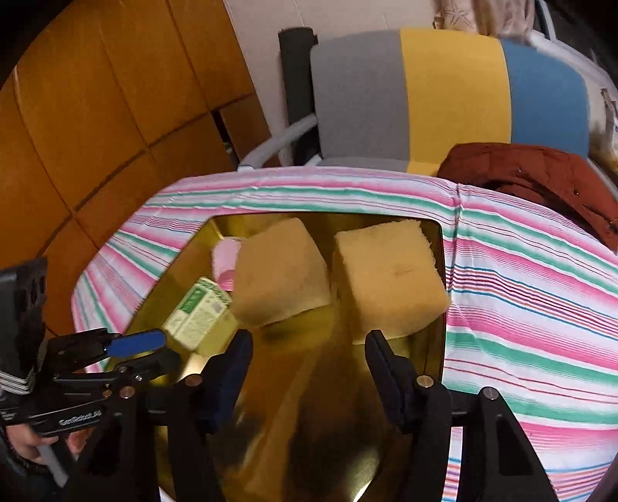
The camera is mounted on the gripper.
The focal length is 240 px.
If the cloth near (488, 164) were picked up and set down at the yellow sponge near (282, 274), it would have traveled across the image to the left.
toward the cloth near (488, 164), the camera-relative depth direction for the yellow sponge: farther
For the yellow sponge versus the cloth near (488, 164) in the camera frame, the vertical direction is down.
